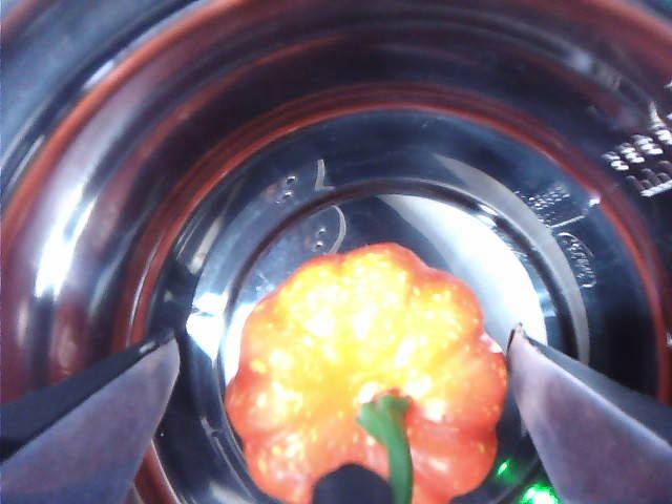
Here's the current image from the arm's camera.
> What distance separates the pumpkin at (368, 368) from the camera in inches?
4.6
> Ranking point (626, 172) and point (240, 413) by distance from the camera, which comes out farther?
point (626, 172)
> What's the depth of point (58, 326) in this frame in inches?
5.0
